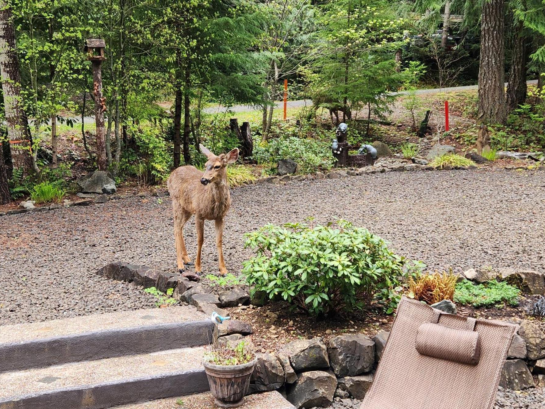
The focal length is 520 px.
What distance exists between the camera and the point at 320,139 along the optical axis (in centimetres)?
1461

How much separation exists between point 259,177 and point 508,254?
610cm

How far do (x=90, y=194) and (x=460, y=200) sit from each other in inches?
272

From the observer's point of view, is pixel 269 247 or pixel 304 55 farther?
pixel 304 55

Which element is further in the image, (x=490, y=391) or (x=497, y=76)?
(x=497, y=76)

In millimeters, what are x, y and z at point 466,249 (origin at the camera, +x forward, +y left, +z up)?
(6304, -2338, -545)

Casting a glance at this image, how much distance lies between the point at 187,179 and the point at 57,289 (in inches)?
72.7

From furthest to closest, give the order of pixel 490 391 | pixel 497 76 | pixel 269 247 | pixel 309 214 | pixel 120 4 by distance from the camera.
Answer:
pixel 497 76 > pixel 120 4 > pixel 309 214 > pixel 269 247 > pixel 490 391

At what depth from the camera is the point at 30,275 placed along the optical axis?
6046 mm

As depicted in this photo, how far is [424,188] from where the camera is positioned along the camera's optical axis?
32.5ft

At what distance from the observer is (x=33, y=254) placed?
22.6 ft

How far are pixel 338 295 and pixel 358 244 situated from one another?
47 cm

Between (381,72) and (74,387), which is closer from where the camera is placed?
(74,387)

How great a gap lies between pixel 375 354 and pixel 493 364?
1.11m

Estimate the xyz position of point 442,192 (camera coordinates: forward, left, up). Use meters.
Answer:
(9.54, -3.12, 0.22)

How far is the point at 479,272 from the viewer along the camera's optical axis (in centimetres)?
517

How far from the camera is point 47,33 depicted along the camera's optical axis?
1072 cm

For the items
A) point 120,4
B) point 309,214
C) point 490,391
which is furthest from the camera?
point 120,4

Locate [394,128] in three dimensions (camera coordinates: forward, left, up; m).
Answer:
(16.59, -3.89, 2.42)

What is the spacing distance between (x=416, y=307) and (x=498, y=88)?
38.1ft

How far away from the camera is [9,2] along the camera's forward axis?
8.83 metres

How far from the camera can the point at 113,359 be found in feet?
13.3

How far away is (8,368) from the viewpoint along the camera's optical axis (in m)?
3.88
